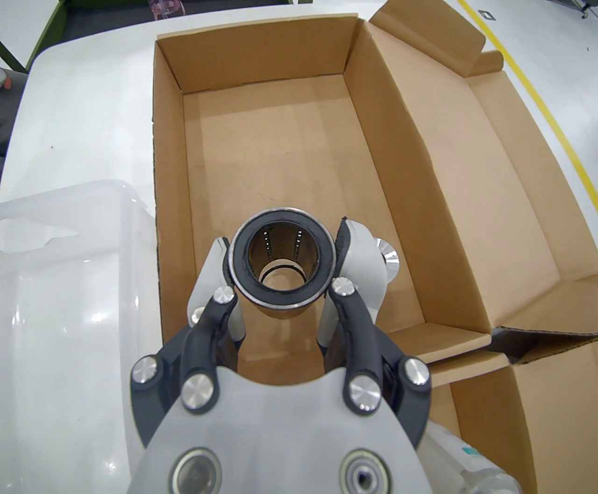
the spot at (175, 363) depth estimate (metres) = 0.074
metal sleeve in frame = Yes
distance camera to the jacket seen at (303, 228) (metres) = Can't see any jacket
